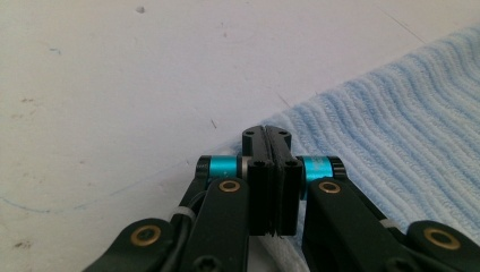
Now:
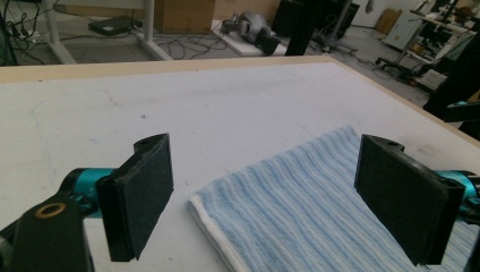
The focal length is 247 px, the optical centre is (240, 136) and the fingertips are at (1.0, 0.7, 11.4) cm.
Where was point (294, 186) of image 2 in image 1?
[408, 130]
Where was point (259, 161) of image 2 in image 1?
[343, 84]
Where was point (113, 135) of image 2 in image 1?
[92, 40]
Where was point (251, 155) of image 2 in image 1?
[324, 73]
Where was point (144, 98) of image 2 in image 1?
out of view
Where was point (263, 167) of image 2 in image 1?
[351, 95]
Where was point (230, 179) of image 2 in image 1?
[291, 120]
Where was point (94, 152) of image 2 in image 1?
[58, 69]
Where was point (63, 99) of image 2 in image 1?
out of view
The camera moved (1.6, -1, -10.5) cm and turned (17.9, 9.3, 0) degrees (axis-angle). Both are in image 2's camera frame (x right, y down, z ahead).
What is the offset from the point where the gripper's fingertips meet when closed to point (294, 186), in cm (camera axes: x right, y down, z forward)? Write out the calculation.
Match in image 1: (408, 130)
Lens distortion: small
Without the rotation = (408, 130) rotated by (-17.9, -9.3, 0) degrees = (360, 206)
Disparity in x = 360 − 294 = 66 px
Pixels from centre = 360 − 240 = 120 px
Depth = (focal length × move right − pixels from centre × move ahead) / disparity = (247 × 1.6 − 120 × (-10.5)) / 66 = (395.2 − (-1260)) / 66 = 1655.2 / 66 = 25.1 cm
Right of the camera = (x − centre x) × depth / focal length = (294 − 240) × 25.1 / 247 = 5.5 cm
Down from the camera = (y − centre y) × depth / focal length = (186 − 136) × 25.1 / 247 = 5.1 cm
From the fingertips = (right, down, depth) − fingertips = (5.5, 5.1, 25.1) − (1.0, 0.7, 11.4) = (4.5, 4.4, 13.7) cm
Would the fingertips close on that exact spot? no
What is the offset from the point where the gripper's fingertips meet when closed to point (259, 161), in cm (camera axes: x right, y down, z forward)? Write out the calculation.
Match in image 1: (343, 84)
Lens distortion: small
Without the rotation = (343, 84) rotated by (-17.9, -9.3, 0) degrees = (297, 163)
Disparity in x = 297 − 259 = 38 px
Pixels from centre = 297 − 240 = 57 px
Depth = (focal length × move right − pixels from centre × move ahead) / disparity = (247 × 1.6 − 57 × (-10.5)) / 38 = (395.2 − (-598.5)) / 38 = 993.7 / 38 = 26.2 cm
Right of the camera = (x − centre x) × depth / focal length = (259 − 240) × 26.2 / 247 = 2.0 cm
Down from the camera = (y − centre y) × depth / focal length = (161 − 136) × 26.2 / 247 = 2.7 cm
From the fingertips = (right, down, depth) − fingertips = (2.0, 2.7, 26.2) − (1.0, 0.7, 11.4) = (1.0, 2.0, 14.8) cm
Would the fingertips close on that exact spot? no
